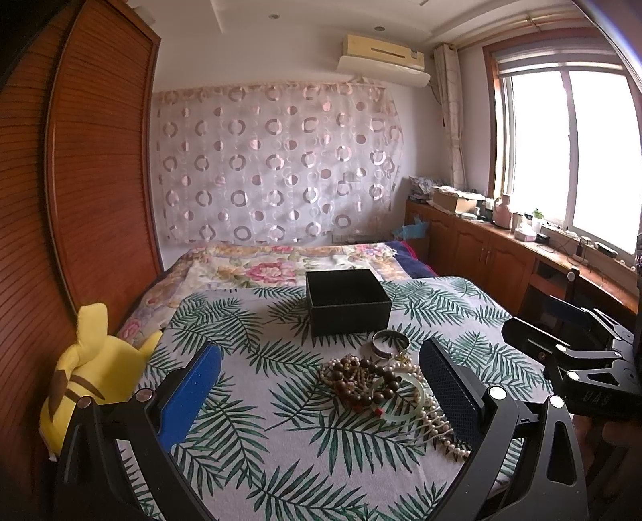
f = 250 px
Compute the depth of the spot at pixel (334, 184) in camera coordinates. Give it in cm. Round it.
214 cm
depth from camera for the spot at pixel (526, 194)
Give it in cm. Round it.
139 cm
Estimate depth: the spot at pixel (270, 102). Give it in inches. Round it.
68 in
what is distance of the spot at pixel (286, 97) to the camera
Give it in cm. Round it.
174 cm
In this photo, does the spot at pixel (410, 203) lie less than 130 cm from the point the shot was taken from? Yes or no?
no
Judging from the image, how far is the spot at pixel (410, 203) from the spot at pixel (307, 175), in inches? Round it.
40 in
